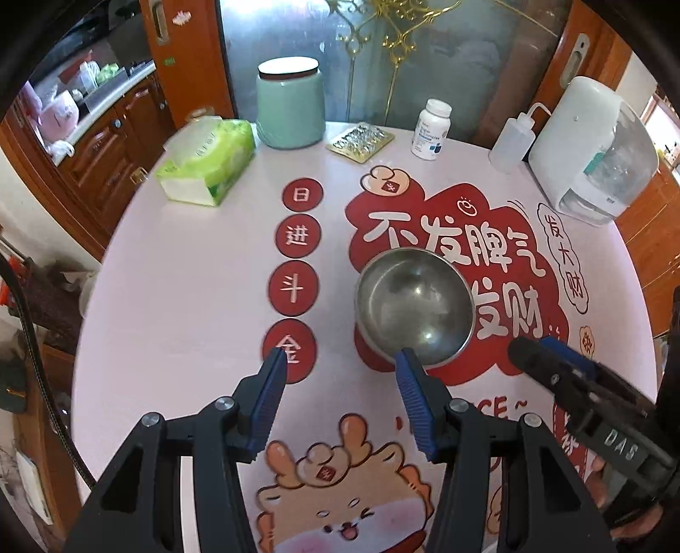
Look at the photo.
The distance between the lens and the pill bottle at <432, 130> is 32.8 cm.
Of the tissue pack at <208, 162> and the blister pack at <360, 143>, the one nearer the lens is the tissue pack.
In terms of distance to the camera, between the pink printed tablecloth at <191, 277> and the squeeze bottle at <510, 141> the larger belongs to the squeeze bottle.
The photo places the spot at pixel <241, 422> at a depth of 7.2 cm.
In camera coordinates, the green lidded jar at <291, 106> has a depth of 30.2 cm.
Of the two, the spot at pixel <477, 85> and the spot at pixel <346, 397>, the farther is the spot at pixel <477, 85>.
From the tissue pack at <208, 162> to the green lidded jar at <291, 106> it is 14.0 cm.
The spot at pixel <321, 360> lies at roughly 24.6 cm from the camera.
